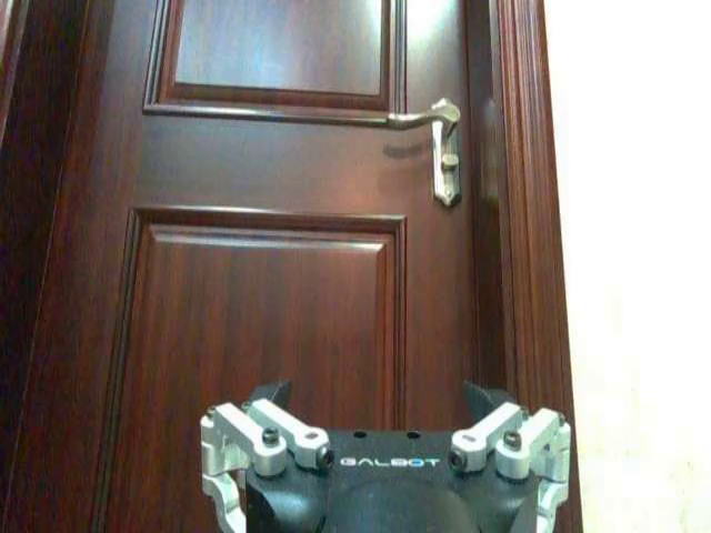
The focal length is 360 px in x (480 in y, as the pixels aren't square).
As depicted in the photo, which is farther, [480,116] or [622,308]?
[480,116]

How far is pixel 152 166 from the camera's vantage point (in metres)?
0.597

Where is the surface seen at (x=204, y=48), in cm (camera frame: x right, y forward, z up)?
(-27.4, 63.9, 29.5)

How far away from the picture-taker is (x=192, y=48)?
63.7 cm

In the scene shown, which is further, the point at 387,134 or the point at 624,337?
the point at 387,134

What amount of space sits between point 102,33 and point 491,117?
66.6cm

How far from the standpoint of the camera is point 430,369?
0.574 meters

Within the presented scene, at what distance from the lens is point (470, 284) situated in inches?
23.42

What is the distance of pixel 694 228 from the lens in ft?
1.711

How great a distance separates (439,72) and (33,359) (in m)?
0.733

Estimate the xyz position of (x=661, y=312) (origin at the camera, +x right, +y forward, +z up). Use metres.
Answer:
(0.416, 0.501, -0.043)

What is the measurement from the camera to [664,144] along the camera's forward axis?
0.542 meters

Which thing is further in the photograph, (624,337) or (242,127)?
(242,127)

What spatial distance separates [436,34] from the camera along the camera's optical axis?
2.200ft

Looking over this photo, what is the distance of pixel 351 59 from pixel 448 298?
1.184 feet

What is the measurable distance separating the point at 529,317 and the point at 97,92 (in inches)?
28.82

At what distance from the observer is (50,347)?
53.9cm

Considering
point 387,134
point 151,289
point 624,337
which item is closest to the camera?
point 624,337

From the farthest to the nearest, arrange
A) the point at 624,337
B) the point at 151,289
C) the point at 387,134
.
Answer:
1. the point at 387,134
2. the point at 151,289
3. the point at 624,337

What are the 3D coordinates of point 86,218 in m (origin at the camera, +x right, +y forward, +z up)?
(-0.437, 0.576, 0.063)

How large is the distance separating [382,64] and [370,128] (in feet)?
0.326

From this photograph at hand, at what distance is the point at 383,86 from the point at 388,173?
0.127m

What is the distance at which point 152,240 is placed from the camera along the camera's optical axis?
1.898ft
